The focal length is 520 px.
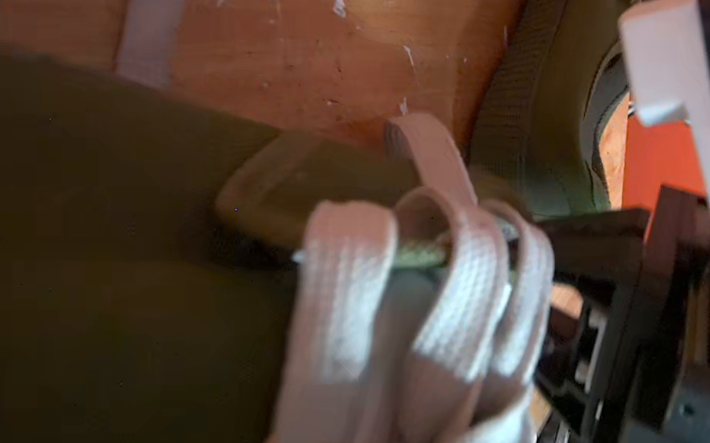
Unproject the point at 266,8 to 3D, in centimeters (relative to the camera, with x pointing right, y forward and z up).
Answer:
(-2.4, 15.3, 5.8)

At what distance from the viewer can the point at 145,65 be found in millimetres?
132

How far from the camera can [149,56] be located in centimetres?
13.2

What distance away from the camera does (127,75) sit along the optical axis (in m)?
0.130

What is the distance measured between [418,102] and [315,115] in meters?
0.059

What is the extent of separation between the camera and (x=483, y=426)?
77mm

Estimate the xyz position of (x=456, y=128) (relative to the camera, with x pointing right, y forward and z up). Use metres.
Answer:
(0.050, 0.249, 0.043)

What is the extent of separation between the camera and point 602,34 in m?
0.232

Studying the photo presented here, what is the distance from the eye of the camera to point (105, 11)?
0.123 meters

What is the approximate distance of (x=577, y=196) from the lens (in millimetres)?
225

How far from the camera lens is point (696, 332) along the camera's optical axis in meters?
0.128

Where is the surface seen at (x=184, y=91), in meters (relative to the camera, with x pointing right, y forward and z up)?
(-0.040, 0.141, 0.031)

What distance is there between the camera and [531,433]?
0.080m
